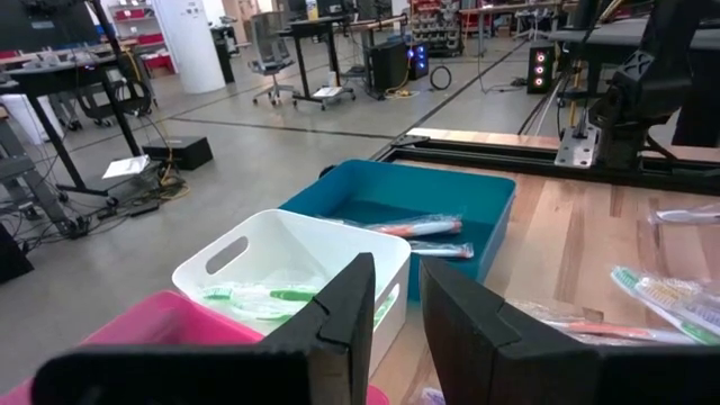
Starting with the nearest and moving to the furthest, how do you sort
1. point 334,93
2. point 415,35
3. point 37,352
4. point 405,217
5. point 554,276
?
point 554,276 → point 405,217 → point 37,352 → point 334,93 → point 415,35

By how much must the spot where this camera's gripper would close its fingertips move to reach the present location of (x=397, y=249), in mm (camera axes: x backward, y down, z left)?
(-232, 21, -22)

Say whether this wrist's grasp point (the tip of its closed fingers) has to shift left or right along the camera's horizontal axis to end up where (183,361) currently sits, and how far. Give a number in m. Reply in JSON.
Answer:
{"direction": "left", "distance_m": 0.028}

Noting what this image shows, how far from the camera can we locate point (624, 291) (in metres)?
0.358

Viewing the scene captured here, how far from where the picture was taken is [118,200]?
268.8cm

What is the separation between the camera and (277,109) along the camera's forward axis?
176.65 inches

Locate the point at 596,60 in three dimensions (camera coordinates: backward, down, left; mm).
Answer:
(-856, -345, -554)

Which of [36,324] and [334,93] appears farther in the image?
[334,93]

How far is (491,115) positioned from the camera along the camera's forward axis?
3.443m

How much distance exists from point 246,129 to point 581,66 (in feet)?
11.409

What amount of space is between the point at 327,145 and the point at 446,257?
2890 mm

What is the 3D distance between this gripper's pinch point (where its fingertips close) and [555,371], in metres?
0.067

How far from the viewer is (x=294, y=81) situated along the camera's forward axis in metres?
5.000

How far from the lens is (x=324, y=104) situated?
438.7cm

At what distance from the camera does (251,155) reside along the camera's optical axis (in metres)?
3.249

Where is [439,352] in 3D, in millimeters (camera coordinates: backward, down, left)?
(-86, 35, -18)

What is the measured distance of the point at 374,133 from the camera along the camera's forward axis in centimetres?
337.1

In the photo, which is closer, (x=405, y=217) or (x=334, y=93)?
(x=405, y=217)

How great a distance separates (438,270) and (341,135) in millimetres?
3395

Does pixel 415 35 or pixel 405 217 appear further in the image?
pixel 415 35

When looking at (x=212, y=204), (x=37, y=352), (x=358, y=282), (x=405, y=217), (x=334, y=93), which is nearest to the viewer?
(x=358, y=282)

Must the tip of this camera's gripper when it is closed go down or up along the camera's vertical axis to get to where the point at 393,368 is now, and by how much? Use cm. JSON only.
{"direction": "down", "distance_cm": 12.2}

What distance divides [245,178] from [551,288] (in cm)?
273.2

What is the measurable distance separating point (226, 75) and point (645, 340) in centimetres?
627.2

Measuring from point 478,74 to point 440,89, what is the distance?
735 millimetres

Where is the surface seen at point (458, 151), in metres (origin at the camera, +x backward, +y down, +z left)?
(-0.677, -0.101, -0.177)

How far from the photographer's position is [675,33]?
42.6 cm
